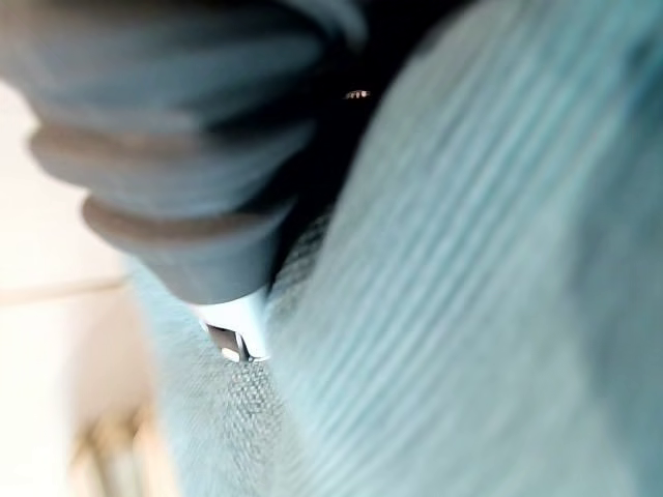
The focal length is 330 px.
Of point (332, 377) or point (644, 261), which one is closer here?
point (644, 261)

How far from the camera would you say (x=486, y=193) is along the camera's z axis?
6.1cm

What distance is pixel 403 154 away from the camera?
0.050 meters

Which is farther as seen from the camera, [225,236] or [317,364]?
[317,364]

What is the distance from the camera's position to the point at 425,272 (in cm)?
6.8

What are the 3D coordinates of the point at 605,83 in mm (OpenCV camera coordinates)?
(46, -29, 52)

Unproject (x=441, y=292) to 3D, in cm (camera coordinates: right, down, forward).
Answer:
(2.5, 0.6, 6.6)

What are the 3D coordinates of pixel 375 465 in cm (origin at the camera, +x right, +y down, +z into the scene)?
(1.4, 4.9, 8.0)

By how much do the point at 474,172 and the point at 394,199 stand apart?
15mm

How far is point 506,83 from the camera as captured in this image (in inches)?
1.85

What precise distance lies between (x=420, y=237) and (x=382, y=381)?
34mm

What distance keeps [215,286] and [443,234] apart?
0.161 feet

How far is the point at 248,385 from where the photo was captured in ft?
0.333

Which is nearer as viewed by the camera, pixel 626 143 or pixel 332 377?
pixel 626 143

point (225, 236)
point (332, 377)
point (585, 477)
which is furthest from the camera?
point (332, 377)

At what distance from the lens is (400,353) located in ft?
0.236

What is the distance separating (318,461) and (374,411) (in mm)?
29

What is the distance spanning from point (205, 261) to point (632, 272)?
0.072 metres

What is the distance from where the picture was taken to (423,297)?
0.068m

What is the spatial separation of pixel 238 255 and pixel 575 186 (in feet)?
0.197

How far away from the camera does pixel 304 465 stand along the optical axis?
0.323ft

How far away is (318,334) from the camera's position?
8.7cm

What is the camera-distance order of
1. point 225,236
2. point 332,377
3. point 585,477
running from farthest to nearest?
point 332,377, point 225,236, point 585,477
